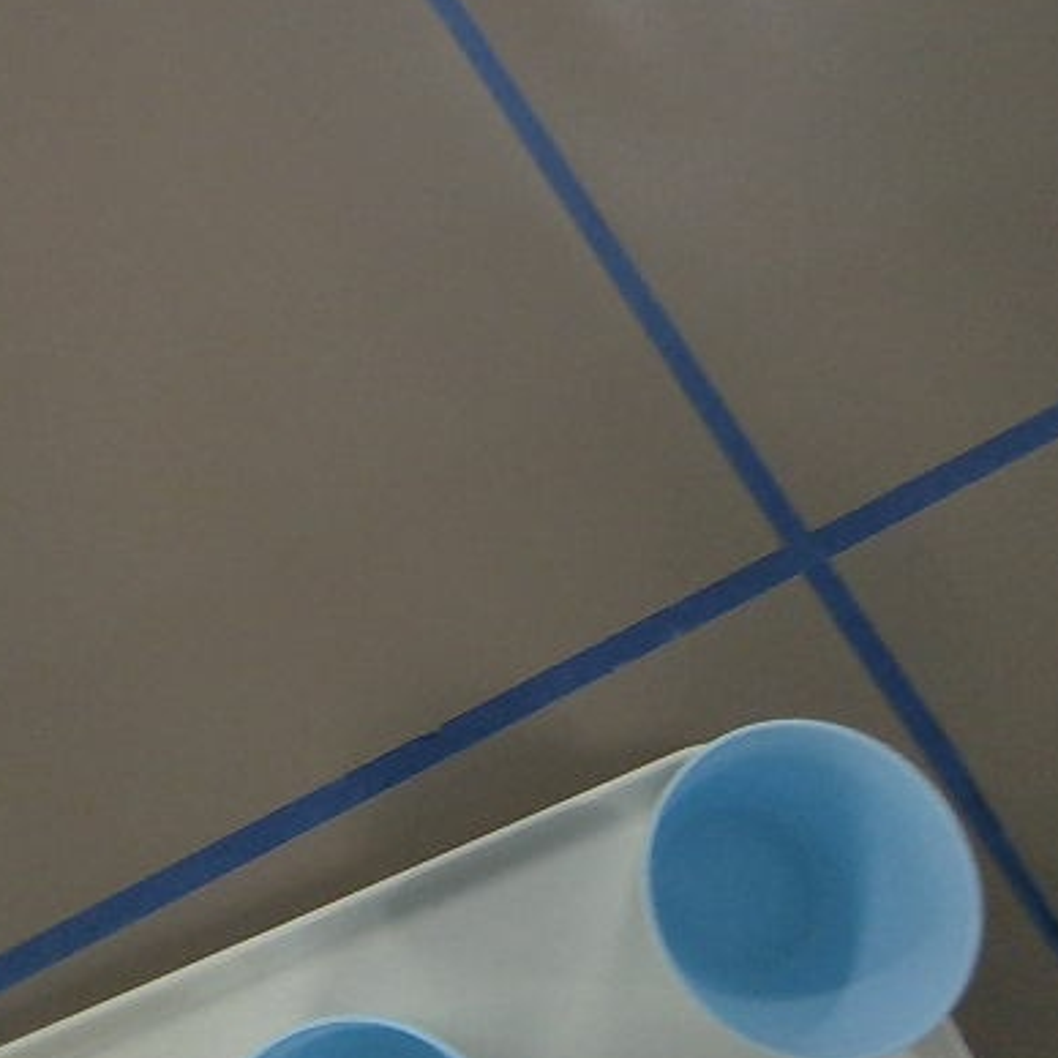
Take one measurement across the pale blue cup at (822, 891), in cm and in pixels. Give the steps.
Real size ≈ 7.9 cm
Endpoints: (647, 891), (980, 891)
Size in the image = 980 − 647 = 333 px
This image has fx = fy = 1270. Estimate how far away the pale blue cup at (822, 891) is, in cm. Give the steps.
Depth = focal length × real size / size in the image = 1270 × 7.9 / 333 = 30.1 cm
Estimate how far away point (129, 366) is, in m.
0.35
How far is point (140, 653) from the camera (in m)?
0.34
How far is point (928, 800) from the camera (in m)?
0.31
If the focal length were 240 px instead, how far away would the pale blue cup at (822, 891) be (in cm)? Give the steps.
Depth = focal length × real size / size in the image = 240 × 7.9 / 333 = 5.7 cm
